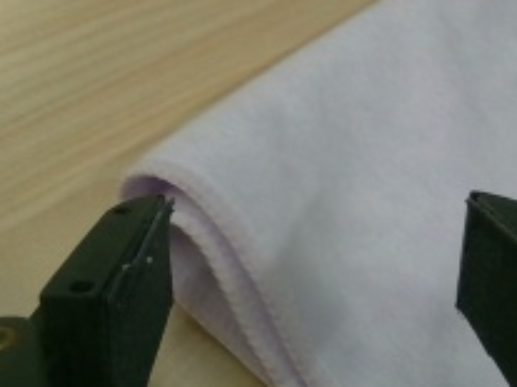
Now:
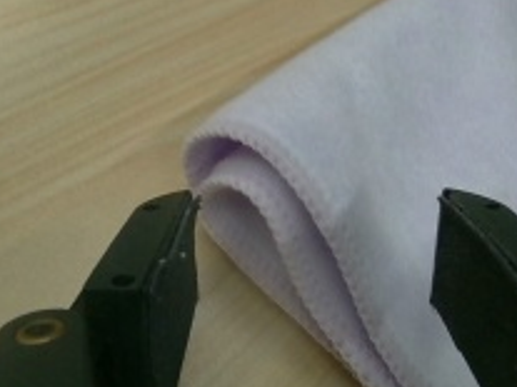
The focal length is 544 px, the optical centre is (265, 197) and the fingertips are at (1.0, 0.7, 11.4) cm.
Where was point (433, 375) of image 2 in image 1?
out of view
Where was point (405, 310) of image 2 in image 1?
[331, 337]
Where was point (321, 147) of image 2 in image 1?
[248, 183]
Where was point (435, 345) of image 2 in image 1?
[362, 370]
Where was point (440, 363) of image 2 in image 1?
out of view
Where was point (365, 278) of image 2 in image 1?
[289, 308]
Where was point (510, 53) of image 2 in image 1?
[448, 80]
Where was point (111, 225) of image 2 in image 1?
[51, 263]
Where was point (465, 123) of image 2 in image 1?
[401, 150]
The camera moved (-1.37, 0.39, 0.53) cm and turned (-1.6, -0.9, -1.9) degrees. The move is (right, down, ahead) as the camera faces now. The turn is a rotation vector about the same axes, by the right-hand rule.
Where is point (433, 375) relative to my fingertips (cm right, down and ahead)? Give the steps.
In image 1: out of view, so can't triangulate
Depth by eye ≈ 10.2 cm
Right of the camera = (x - centre x) · depth / focal length = (433 - 265) · 10.2 / 544 = 3.1 cm
Down from the camera = (y - centre y) · depth / focal length = (375 - 197) · 10.2 / 544 = 3.3 cm
From the fingertips = (right, down, depth) - fingertips = (3.1, 3.3, 10.2) - (1.0, 0.7, 11.4) = (2.1, 2.6, -1.2) cm
Is that point where the fingertips would close? no
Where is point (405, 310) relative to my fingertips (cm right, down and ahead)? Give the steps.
In image 1: (331, 337)
Lens distortion: small
Without the rotation = (331, 337) rotated by (1.6, 0.9, 1.9) degrees = (335, 323)
Shift in x = 335 - 405 = -70 px
Pixels from centre = 335 - 265 = 70 px
Depth = (focal length · move right - pixels from centre · move ahead) / shift = (544 · (-1.37) - 70 · 0.53) / (-70) = (-745.28 - 37.1) / (-70) = -782.38 / (-70) = 11.2 cm
Right of the camera = (x - centre x) · depth / focal length = (405 - 265) · 11.2 / 544 = 2.9 cm
Down from the camera = (y - centre y) · depth / focal length = (310 - 197) · 11.2 / 544 = 2.3 cm
From the fingertips = (right, down, depth) - fingertips = (2.9, 2.3, 11.2) - (1.0, 0.7, 11.4) = (1.9, 1.6, -0.2) cm
Is that point where the fingertips would close? maybe
